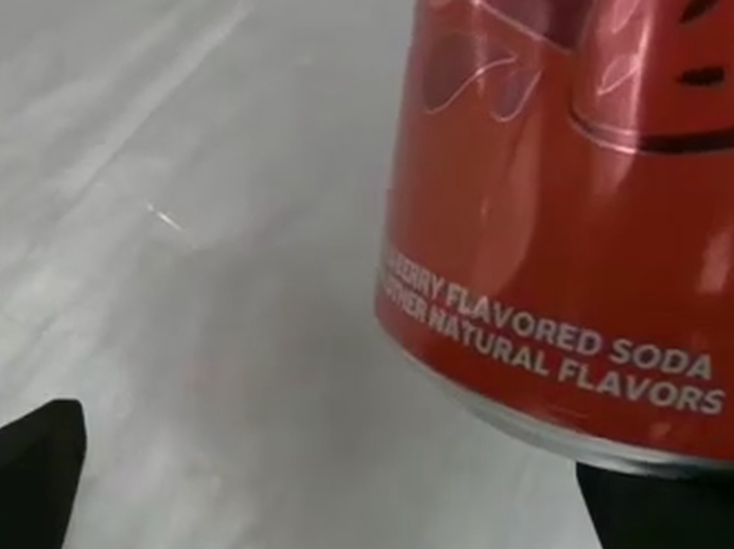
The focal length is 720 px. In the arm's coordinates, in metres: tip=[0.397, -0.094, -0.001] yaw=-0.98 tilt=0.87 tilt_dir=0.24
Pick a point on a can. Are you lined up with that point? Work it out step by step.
Can: pixel (679, 225)
Going straight down, the gripper lands at: (328, 436)
Error right in the picture ≈ 0.008 m
Error up in the picture ≈ 0.007 m
Picture right, in the arm's axes = (cos(yaw), sin(yaw)) = (cos(-0.98), sin(-0.98)) = (0.557, -0.830)
Picture up, in the arm's axes = (-sin(yaw), cos(yaw)) = (0.830, 0.557)
Move = error right × picture right + error up × picture up = 0.008 × (0.557, -0.830) + 0.007 × (0.830, 0.557) = (0.010, -0.003) m
Target = tip + move = (0.397, -0.094) + (0.010, -0.003) = (0.407, -0.097) m
Length of the move = √(0.010² + (-0.003)²) = 0.010 m
Lined up (within 0.02 m)? 0.010 < 0.02, so yes
